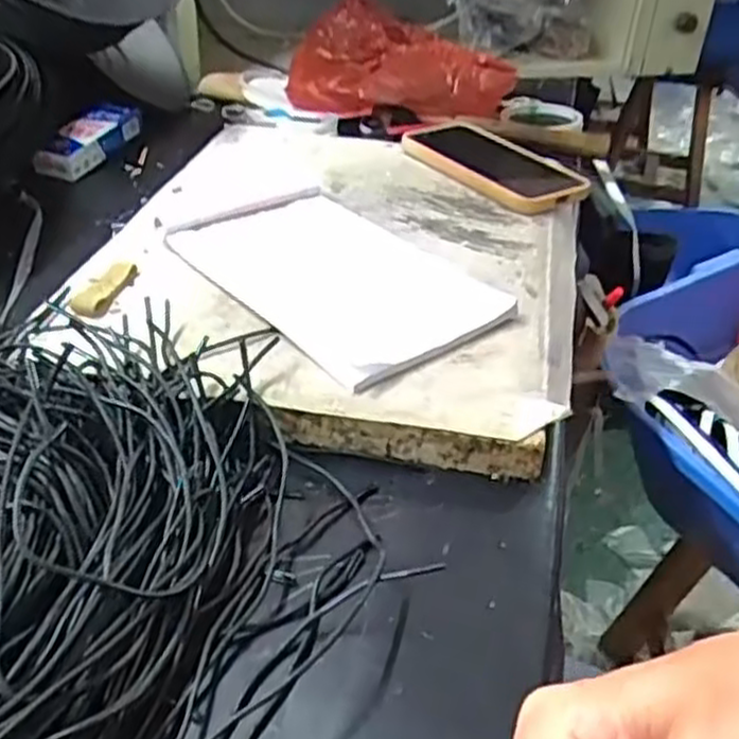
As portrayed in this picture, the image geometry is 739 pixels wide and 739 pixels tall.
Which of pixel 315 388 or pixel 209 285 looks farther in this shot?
pixel 209 285

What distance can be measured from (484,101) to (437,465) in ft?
1.857

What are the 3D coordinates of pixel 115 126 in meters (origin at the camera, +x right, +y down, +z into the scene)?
(-0.233, -0.223, 0.747)

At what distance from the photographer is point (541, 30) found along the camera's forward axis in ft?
3.460

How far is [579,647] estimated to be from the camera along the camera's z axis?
44.70 inches

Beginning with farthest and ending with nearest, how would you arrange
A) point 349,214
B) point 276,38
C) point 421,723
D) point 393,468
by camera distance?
point 276,38, point 349,214, point 393,468, point 421,723

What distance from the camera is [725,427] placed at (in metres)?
0.653

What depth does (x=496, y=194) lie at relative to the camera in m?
0.627

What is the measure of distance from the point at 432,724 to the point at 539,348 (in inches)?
9.14

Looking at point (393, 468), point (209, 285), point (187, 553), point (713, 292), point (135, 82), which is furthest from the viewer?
point (135, 82)

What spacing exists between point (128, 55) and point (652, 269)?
2.013 ft

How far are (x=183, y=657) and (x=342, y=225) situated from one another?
1.129 ft

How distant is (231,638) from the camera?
328 mm

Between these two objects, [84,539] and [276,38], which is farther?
[276,38]

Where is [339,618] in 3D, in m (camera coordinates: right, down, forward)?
(-0.012, 0.104, 0.340)

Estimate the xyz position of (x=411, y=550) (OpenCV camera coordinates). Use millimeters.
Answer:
(19, 83, 372)

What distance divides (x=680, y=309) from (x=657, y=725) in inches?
24.22

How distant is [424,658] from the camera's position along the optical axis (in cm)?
32.5

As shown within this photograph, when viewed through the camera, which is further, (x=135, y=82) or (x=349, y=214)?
(x=135, y=82)

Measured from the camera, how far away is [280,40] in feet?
3.533

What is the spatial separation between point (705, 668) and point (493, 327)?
291 millimetres

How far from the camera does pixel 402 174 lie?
67.1 cm

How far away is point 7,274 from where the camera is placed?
56.5 centimetres
